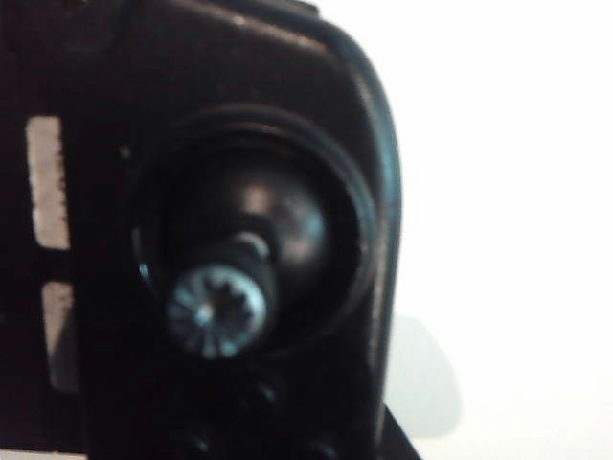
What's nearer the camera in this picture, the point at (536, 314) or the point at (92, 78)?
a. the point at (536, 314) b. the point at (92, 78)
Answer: b.
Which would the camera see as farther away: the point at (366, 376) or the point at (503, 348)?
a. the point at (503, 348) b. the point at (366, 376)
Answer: a.
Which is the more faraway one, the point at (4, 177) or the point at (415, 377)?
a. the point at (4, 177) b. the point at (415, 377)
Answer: b.
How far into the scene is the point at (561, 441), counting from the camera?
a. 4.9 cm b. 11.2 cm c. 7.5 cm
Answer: b.
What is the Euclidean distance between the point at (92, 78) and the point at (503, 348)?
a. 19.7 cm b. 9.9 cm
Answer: b.
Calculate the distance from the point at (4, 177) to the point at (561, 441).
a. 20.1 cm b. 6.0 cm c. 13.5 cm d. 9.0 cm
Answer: c.
